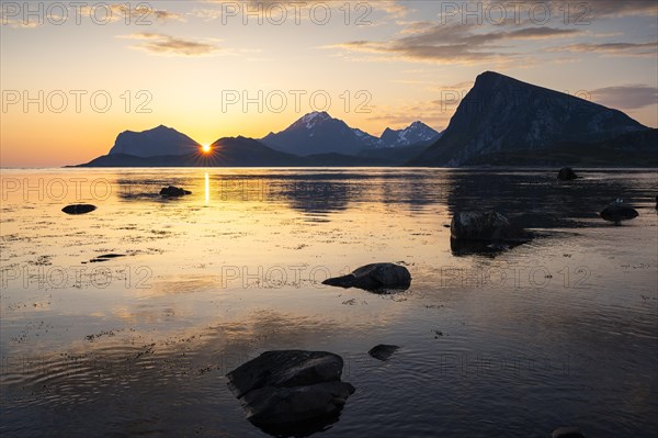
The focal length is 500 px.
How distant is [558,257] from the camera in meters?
36.9

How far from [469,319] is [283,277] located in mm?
12781

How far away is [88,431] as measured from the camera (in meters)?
13.5

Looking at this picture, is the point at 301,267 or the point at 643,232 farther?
the point at 643,232

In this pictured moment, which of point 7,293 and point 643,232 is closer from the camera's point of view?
point 7,293

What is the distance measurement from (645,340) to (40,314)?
26448 mm

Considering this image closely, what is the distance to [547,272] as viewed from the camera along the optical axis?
31.9 m

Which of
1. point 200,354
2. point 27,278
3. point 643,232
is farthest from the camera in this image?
point 643,232

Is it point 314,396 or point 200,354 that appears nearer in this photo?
point 314,396

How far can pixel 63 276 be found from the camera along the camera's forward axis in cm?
3142

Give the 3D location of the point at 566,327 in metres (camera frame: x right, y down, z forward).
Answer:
(10.16, 4.65, 21.44)

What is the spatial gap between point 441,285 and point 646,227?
117 ft

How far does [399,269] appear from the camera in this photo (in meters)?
30.0

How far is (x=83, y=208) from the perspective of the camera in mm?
74062

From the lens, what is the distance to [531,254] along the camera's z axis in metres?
38.4

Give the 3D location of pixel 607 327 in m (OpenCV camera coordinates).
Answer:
(11.84, 4.62, 21.34)

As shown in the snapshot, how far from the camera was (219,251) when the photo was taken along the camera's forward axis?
40.6 m

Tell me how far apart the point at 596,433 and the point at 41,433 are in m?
14.8

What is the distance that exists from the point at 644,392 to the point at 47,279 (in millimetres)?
30752

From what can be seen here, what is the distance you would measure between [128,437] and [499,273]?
24.8 m

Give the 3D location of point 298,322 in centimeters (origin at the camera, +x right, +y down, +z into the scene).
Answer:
(-136, 466, 2266)

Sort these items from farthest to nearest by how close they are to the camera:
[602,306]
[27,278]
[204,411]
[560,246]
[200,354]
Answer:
1. [560,246]
2. [27,278]
3. [602,306]
4. [200,354]
5. [204,411]

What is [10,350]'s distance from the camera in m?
19.2
